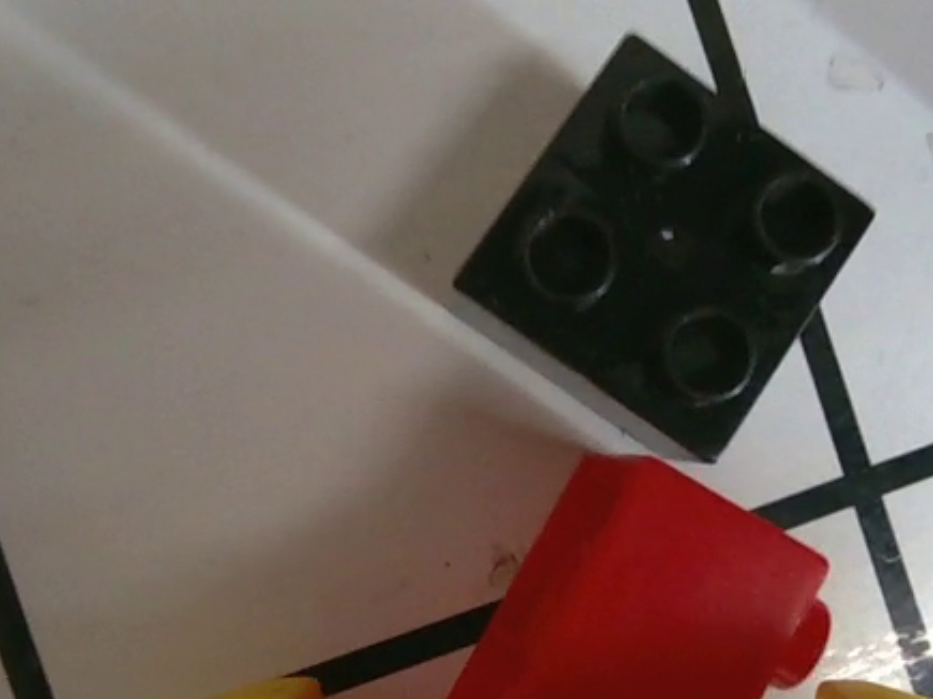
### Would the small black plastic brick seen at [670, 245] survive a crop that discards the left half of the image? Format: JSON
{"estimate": "yes"}

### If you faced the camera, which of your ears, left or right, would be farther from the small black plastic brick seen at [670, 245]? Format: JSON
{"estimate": "right"}

